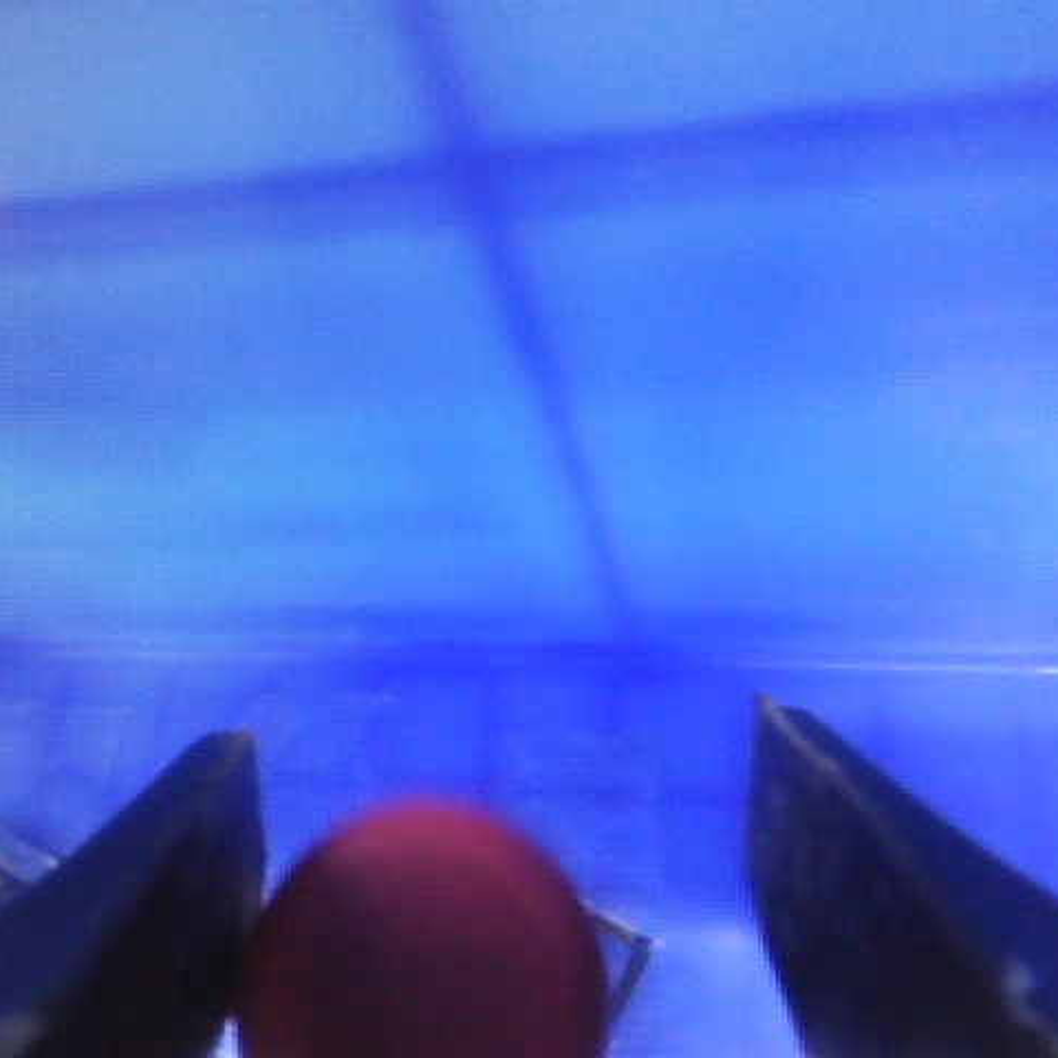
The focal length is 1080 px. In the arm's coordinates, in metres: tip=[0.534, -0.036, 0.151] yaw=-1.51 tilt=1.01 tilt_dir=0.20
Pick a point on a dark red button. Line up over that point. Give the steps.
Dark red button: pixel (424, 924)
Where the gripper would land: (605, 955)
Gap right in the image ≈ -0.006 m
Gap up in the image ≈ -0.016 m (measured in the arm's xy plane; from this camera angle, the point appears above the landing spot)
Image right, in the arm's axes = (cos(yaw), sin(yaw)) = (cos(-1.51), sin(-1.51)) = (0.061, -0.998)
Image up, in the arm's axes = (-sin(yaw), cos(yaw)) = (0.998, 0.061)
Move = gap right × image right + gap up × image up = -0.006 × (0.061, -0.998) + (-0.016) × (0.998, 0.061) = (-0.016, 0.005) m
Target = tip + move = (0.534, -0.036) + (-0.016, 0.005) = (0.518, -0.031) m
Distance to move = √((-0.016)² + 0.005²) = 0.017 m
Lined up to begin with (within 0.02 m)? 0.017 < 0.02, so yes
